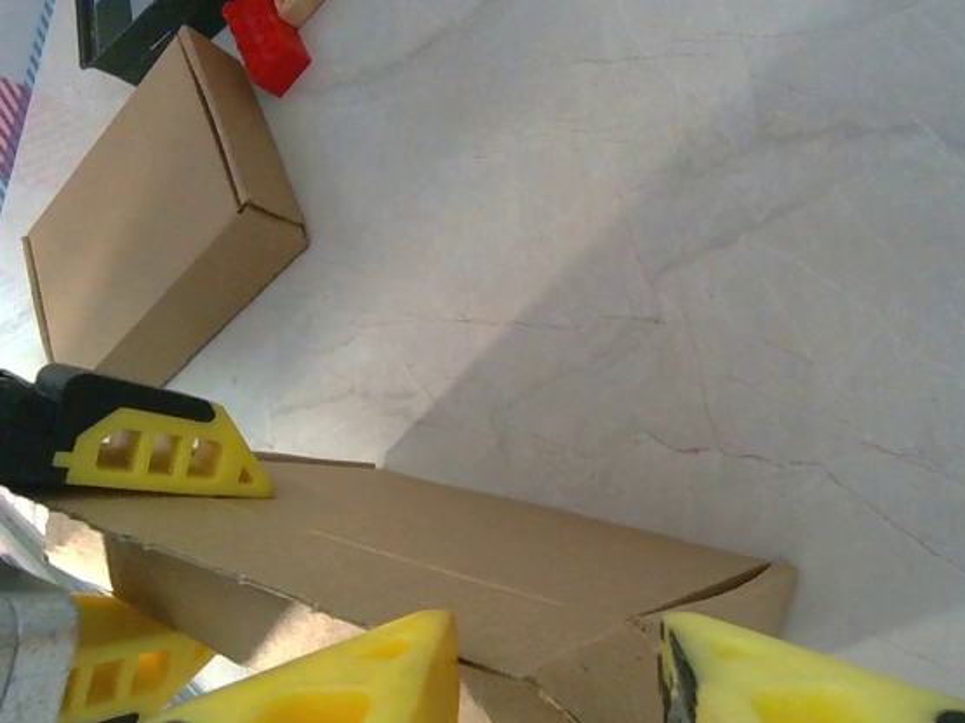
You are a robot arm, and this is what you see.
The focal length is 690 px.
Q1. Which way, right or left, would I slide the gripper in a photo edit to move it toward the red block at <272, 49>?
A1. Left.

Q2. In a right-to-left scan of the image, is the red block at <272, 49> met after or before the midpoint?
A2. After.

